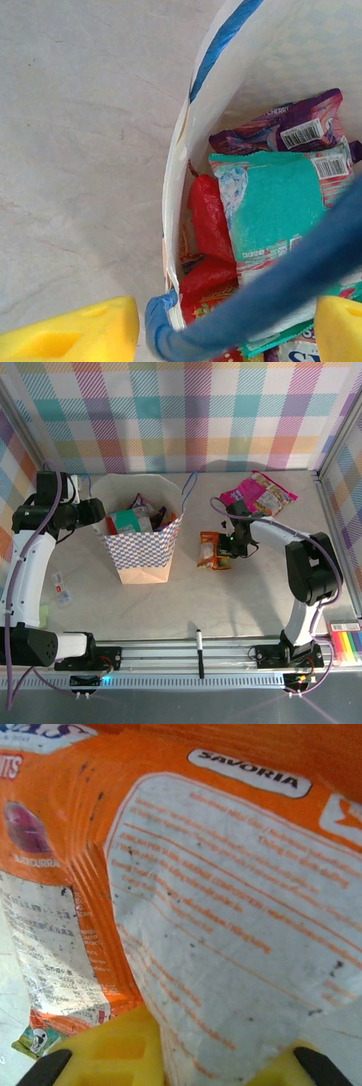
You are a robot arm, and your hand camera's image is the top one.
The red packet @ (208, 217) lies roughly 145 millimeters from the fingertips.
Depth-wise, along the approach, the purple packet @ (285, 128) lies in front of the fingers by 216 millimeters.
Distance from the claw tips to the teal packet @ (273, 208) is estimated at 144 millimeters.
